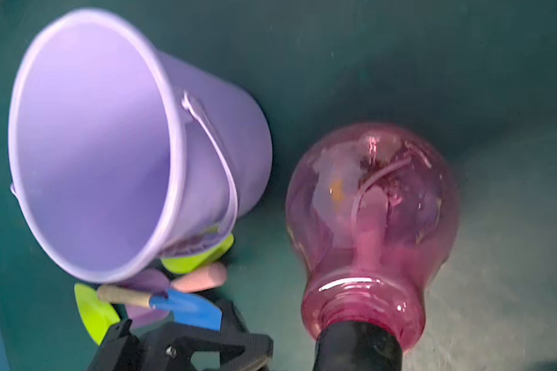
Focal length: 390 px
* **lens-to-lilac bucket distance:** 18.4 inches
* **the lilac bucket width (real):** 9.0 inches
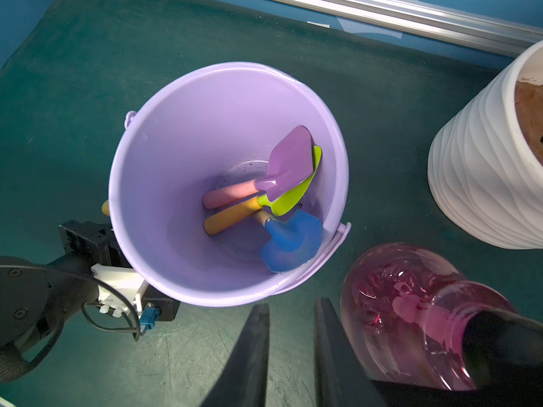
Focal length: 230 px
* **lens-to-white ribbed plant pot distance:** 9.7 inches
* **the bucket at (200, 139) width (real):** 8.2 inches
